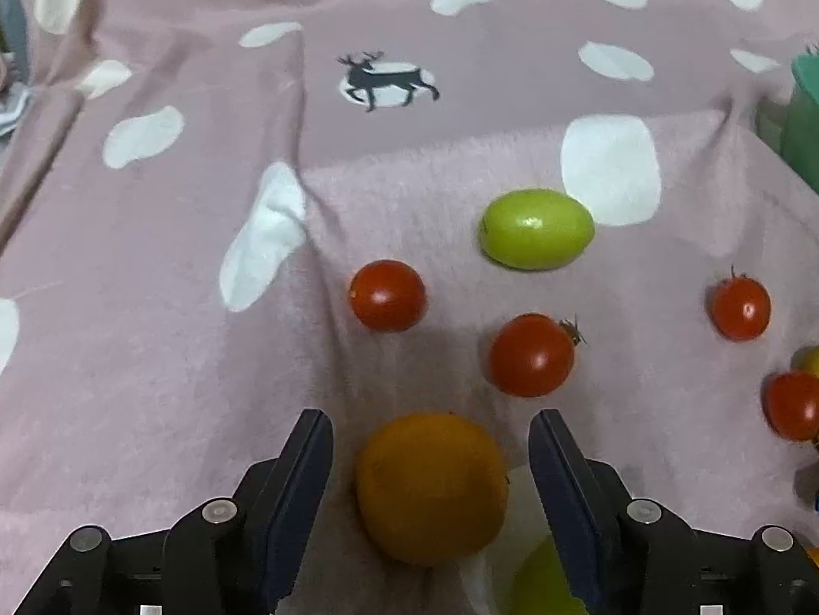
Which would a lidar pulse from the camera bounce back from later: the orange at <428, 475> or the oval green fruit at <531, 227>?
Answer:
the oval green fruit
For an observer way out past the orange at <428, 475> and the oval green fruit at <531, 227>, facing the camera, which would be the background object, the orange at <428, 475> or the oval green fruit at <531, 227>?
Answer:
the orange
